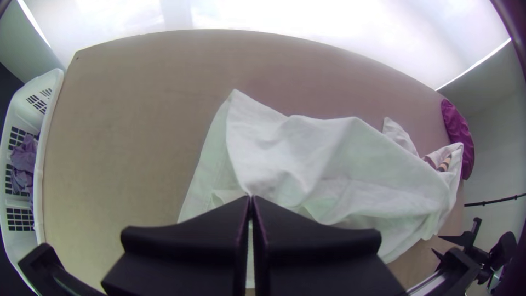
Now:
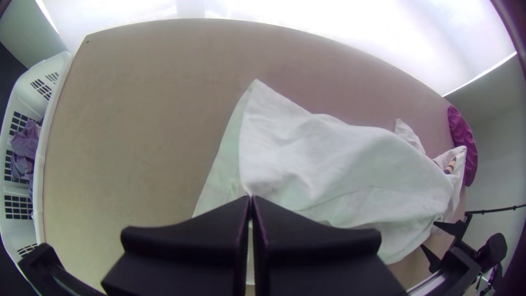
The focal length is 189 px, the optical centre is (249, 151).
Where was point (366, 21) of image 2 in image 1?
[353, 20]
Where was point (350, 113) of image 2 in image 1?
[333, 114]
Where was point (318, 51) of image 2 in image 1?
[299, 54]
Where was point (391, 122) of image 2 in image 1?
[379, 121]
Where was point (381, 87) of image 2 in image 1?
[367, 86]
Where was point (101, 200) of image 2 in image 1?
[96, 208]
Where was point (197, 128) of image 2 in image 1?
[180, 138]
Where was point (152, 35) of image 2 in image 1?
[138, 50]
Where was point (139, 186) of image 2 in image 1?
[130, 194]
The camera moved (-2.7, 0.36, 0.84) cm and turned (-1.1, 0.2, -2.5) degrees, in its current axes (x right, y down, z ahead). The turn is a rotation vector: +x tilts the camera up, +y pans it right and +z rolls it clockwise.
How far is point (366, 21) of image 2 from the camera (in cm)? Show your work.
Same point in image 1: (353, 20)
Lens distortion: too large to triangulate
Depth ≈ 39.7 cm
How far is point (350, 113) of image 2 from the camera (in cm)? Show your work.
Same point in image 1: (333, 114)
Lens distortion: too large to triangulate
Depth ≈ 27.4 cm
